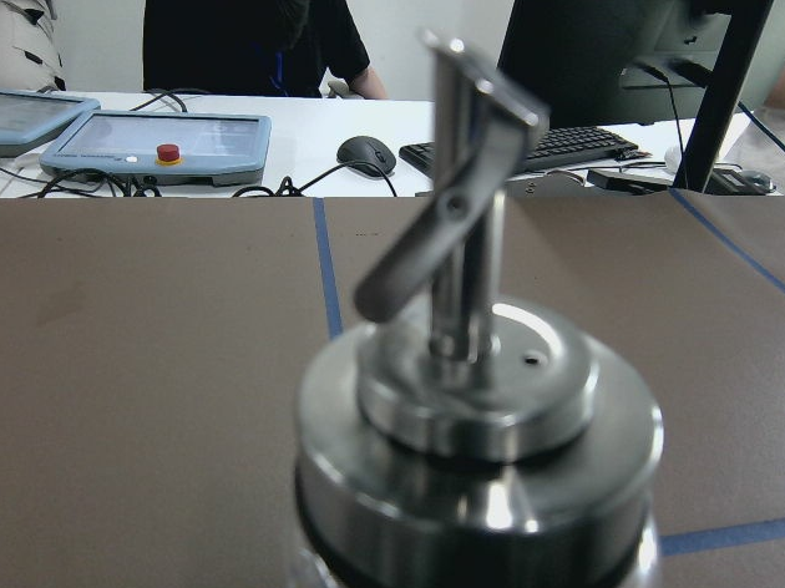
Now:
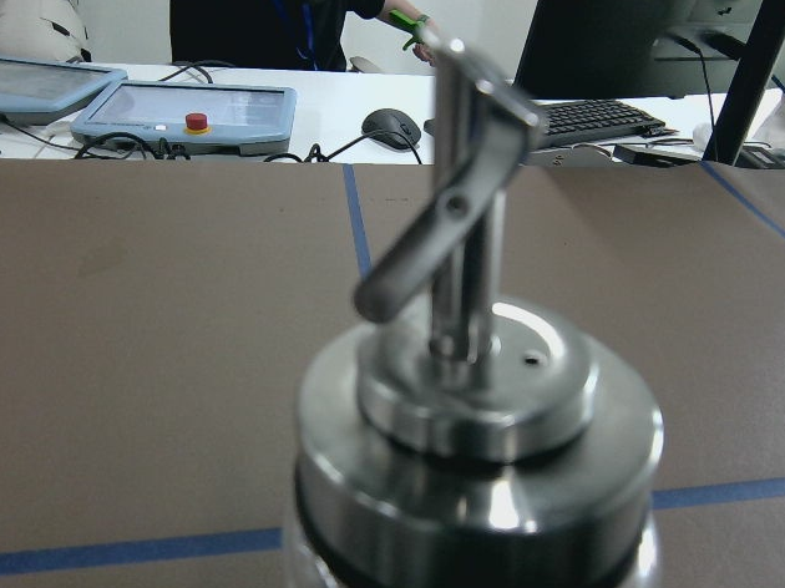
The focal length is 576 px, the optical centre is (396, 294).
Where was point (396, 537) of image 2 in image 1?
moved
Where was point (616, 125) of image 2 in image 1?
[589, 148]
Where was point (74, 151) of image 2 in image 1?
[42, 184]
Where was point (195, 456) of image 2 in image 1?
[148, 520]
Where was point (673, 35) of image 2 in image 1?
[641, 64]
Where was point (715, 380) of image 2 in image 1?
[684, 420]
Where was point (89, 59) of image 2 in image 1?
[62, 87]
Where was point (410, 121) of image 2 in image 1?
[385, 148]
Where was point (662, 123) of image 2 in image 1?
[635, 146]
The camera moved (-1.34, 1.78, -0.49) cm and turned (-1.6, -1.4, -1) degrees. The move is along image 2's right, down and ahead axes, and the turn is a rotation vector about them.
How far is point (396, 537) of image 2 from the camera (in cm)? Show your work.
Match in image 1: it moved, so can't triangulate
Depth by eye: about 12.8 cm
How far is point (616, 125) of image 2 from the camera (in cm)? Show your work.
Match in image 1: (589, 148)
Lens distortion: small
Corrected for the turn = (589, 148) rotated by (1.6, 1.4, 1) degrees = (609, 133)
Shift in y = 133 - 125 = 8 px, too small to triangulate
Depth by eye: about 100.4 cm
